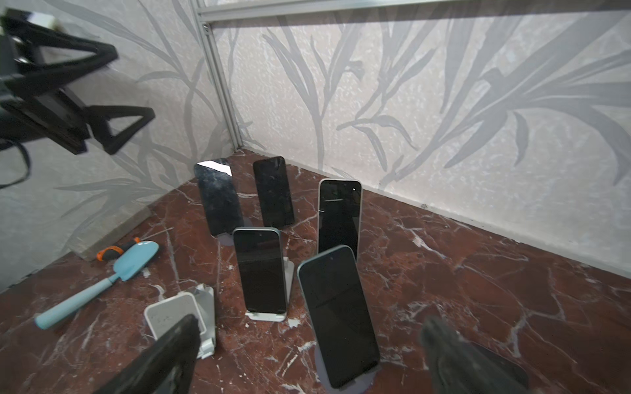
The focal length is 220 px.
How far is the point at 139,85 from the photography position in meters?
0.616

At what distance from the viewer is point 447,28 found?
0.382 m

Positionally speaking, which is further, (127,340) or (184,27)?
(184,27)

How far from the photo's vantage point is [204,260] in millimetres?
482

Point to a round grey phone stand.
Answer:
(320,370)

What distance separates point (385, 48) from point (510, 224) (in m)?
0.440

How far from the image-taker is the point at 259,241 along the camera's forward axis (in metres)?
0.321

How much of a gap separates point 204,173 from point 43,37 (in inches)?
10.60

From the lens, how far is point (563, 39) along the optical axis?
0.318 m

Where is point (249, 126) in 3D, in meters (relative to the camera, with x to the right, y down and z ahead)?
(-0.219, -0.255, 0.837)

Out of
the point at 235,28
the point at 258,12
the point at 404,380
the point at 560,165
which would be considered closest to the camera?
the point at 404,380

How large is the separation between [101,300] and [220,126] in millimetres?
610

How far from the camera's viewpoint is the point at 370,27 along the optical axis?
0.447 m

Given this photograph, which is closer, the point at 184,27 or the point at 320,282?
the point at 320,282

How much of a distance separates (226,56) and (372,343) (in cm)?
81.7

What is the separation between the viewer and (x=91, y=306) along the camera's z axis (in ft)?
1.389

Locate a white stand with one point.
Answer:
(179,314)

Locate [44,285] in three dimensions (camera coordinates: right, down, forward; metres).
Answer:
(-0.556, 0.171, 0.469)

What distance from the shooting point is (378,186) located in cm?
63.0

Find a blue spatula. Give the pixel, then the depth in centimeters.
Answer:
(102, 283), 43.9 centimeters
